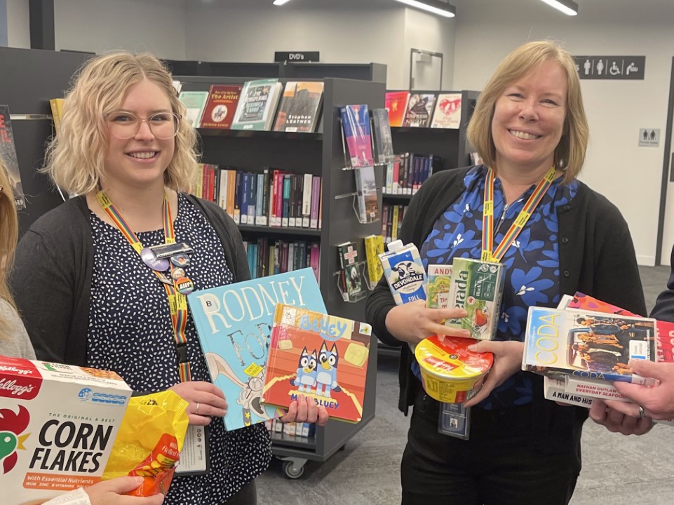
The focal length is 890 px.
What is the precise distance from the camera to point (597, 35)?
12.6 m

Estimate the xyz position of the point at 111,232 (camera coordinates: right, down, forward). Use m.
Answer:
(-0.49, -0.04, 1.96)

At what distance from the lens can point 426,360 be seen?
197cm

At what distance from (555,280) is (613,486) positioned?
3028 mm

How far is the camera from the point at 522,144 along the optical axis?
7.02 feet

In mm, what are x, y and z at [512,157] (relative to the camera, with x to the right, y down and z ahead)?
(423, -228, 2156)

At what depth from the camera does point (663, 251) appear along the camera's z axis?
491 inches

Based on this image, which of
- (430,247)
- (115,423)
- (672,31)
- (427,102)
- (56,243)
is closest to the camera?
(115,423)

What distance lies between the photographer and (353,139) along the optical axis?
15.5ft

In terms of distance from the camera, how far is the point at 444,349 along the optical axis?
2010 millimetres

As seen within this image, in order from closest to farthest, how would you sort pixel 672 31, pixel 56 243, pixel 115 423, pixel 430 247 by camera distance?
pixel 115 423 < pixel 56 243 < pixel 430 247 < pixel 672 31

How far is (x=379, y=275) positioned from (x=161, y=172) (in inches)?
105

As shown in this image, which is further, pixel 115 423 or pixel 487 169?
pixel 487 169

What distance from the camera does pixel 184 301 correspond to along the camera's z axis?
77.4 inches

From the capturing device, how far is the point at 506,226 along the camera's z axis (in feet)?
7.10

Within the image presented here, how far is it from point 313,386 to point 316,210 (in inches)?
114

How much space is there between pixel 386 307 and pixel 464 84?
11640mm

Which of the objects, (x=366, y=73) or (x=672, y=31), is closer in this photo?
(x=366, y=73)

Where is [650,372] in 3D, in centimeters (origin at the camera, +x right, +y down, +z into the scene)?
(54, 21, 153)

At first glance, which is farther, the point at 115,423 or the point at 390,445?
the point at 390,445

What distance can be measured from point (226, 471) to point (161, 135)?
77cm

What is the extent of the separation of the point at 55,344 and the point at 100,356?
98 mm

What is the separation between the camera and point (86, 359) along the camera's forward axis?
1.89m
